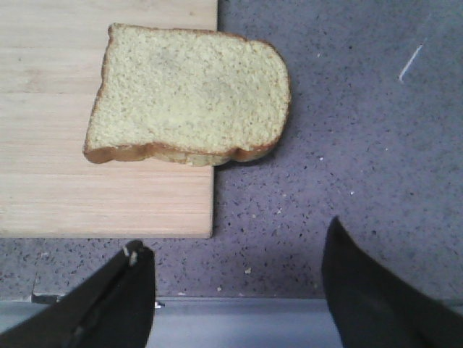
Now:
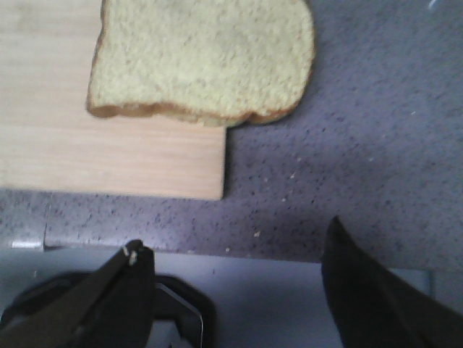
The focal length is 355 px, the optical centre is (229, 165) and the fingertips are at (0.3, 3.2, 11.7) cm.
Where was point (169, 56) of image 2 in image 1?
[161, 103]
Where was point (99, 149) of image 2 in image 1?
[93, 192]
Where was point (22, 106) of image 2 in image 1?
[23, 156]
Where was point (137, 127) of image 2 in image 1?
[131, 169]
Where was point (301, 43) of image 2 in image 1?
[278, 89]
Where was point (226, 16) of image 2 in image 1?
[211, 69]
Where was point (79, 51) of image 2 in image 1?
[80, 106]
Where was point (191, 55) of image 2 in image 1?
[180, 102]
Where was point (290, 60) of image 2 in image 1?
[269, 103]
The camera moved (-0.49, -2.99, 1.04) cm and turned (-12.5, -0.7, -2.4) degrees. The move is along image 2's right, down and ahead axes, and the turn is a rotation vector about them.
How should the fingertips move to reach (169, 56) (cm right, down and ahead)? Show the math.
In image 1: (161, 103)
Lens distortion: small
Corrected for the turn = (161, 103) rotated by (12.5, 0.7, 2.4) degrees = (166, 16)
Parallax in y = 16 − 56 = -40 px
Pixels from centre = 16 − 165 = -149 px
Depth = (focal length × move down − pixels from centre × move ahead) ÷ parallax = (355 × (-2.99) − (-149) × 1.04) ÷ (-40) = (-1061.45 − (-154.96)) ÷ (-40) = -906.49 ÷ (-40) = 22.7 cm
Right of the camera = (x − centre x) × depth ÷ focal length = (169 − 229) × 22.7 ÷ 355 = -3.8 cm
Down from the camera = (y − centre y) × depth ÷ focal length = (56 − 165) × 22.7 ÷ 355 = -7.0 cm
Offset = (right, down, depth) − fingertips = (-3.8, -7.0, 22.7) − (0.3, 3.2, 11.7) = (-4.1, -10.2, 11.0) cm
Between the fingers? no
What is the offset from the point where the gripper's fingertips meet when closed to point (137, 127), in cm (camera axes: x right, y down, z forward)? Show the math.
In image 1: (131, 169)
Lens distortion: small
Corrected for the turn = (131, 169) rotated by (12.5, 0.7, 2.4) degrees = (135, 86)
Parallax in y = 86 − 127 = -41 px
Pixels from centre = 86 − 165 = -79 px
Depth = (focal length × move down − pixels from centre × move ahead) ÷ parallax = (355 × (-2.99) − (-79) × 1.04) ÷ (-41) = (-1061.45 − (-82.16)) ÷ (-41) = -979.29 ÷ (-41) = 23.9 cm
Right of the camera = (x − centre x) × depth ÷ focal length = (137 − 229) × 23.9 ÷ 355 = -6.2 cm
Down from the camera = (y − centre y) × depth ÷ focal length = (127 − 165) × 23.9 ÷ 355 = -2.6 cm
Offset = (right, down, depth) − fingertips = (-6.2, -2.6, 23.9) − (0.3, 3.2, 11.7) = (-6.5, -5.8, 12.2) cm
Between the fingers? no
